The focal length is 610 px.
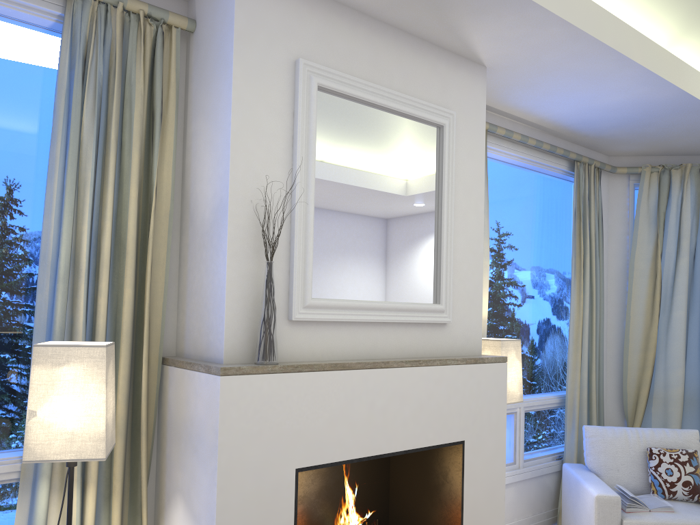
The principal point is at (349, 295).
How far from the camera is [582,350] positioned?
13.0 feet

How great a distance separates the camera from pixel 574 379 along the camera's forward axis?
3907 millimetres

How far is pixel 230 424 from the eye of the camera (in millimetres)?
1899

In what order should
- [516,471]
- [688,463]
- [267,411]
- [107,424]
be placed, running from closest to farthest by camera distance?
[107,424] → [267,411] → [688,463] → [516,471]

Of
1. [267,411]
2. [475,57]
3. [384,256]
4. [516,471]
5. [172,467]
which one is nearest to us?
[267,411]

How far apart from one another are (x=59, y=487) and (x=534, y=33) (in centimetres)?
250

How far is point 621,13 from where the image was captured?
9.30ft

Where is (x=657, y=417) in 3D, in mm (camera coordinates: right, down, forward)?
(2125, 846, 4186)

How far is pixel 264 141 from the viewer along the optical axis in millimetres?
2102

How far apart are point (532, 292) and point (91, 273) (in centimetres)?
275

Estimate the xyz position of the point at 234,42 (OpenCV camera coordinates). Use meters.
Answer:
(-0.39, -0.85, 2.03)

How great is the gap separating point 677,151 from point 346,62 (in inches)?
116

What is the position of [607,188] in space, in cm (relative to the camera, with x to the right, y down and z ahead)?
(185, -77, 435)

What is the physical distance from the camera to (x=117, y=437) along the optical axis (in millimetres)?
2057

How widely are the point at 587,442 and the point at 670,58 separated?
6.84 feet

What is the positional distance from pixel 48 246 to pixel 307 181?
2.94ft

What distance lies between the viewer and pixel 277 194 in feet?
7.01

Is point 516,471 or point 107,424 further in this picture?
point 516,471

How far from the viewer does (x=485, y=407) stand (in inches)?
106

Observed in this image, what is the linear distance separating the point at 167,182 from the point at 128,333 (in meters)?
0.57

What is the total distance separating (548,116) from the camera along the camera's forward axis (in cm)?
355

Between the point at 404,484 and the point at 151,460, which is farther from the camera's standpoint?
the point at 404,484

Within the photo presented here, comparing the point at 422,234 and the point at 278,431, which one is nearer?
the point at 278,431
